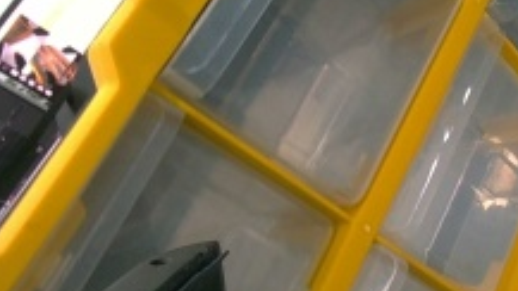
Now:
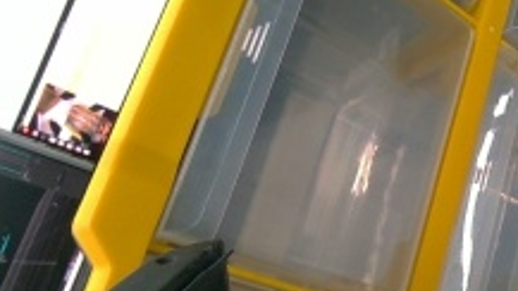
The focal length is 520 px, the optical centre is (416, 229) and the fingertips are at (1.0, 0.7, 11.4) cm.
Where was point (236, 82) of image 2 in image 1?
out of view
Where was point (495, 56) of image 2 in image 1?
[476, 23]
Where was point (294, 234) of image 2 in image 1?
[279, 135]
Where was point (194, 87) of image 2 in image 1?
out of view
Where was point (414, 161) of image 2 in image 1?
[390, 93]
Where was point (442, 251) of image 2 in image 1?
[402, 171]
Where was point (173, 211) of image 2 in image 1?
[180, 56]
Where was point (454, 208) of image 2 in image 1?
[419, 139]
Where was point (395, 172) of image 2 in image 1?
[372, 107]
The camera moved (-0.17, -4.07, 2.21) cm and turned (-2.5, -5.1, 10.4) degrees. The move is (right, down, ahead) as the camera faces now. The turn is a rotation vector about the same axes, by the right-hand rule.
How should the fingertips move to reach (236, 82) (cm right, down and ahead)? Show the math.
In image 1: out of view, so can't triangulate
Depth by eye ≈ 14.9 cm
Right of the camera = (x − centre x) × depth / focal length = (236 − 416) × 14.9 / 520 = -5.2 cm
Down from the camera = (y − centre y) × depth / focal length = (82 − 229) × 14.9 / 520 = -4.2 cm
Offset = (right, down, depth) − fingertips = (-5.2, -4.2, 14.9) − (1.0, 0.7, 11.4) = (-6.2, -4.9, 3.5) cm
Between the fingers? no
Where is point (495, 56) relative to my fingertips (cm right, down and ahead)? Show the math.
In image 1: (476, 23)
Lens distortion: small
Without the rotation = (476, 23) rotated by (2.5, 5.1, -10.4) degrees = (483, -18)
Shift in y = -18 − 56 = -74 px
Pixels from centre = -18 − 229 = -247 px
Depth = (focal length × move down − pixels from centre × move ahead) / shift = (520 × (-4.07) − (-247) × 2.21) / (-74) = (-2116.4 − (-545.87)) / (-74) = -1570.53 / (-74) = 21.2 cm
Right of the camera = (x − centre x) × depth / focal length = (495 − 416) × 21.2 / 520 = 3.2 cm
Down from the camera = (y − centre y) × depth / focal length = (56 − 229) × 21.2 / 520 = -7.1 cm
Offset = (right, down, depth) − fingertips = (3.2, -7.1, 21.2) − (1.0, 0.7, 11.4) = (2.2, -7.8, 9.8) cm
Between the fingers? no
